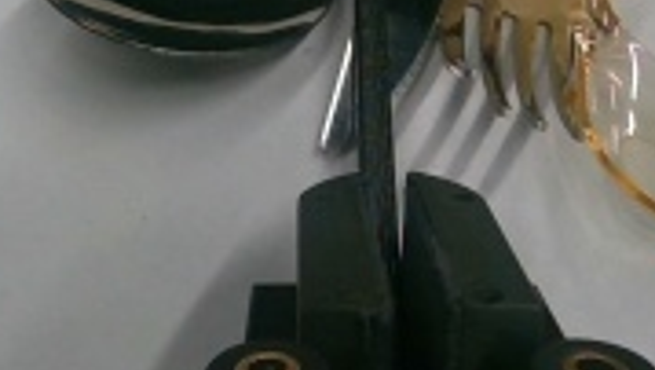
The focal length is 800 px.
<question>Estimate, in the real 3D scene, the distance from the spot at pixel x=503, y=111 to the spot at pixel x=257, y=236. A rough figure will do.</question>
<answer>roughly 47 millimeters</answer>
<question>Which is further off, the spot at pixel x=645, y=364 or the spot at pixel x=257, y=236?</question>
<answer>the spot at pixel x=257, y=236</answer>
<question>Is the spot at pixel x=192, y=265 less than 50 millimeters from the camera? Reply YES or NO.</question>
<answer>NO</answer>
